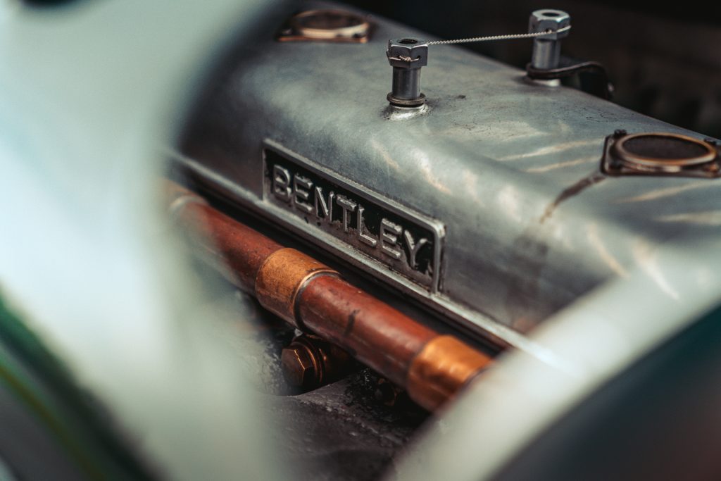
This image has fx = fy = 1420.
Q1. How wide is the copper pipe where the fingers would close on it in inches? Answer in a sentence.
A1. The estimated width of the copper pipe is 1.2in.

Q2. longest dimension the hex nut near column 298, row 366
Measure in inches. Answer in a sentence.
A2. The overall length of the hex nut near column 298, row 366 works out to 1.0in.

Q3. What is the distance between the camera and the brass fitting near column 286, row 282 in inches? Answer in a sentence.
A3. The image puts the brass fitting near column 286, row 282 at a depth of 30.0in.

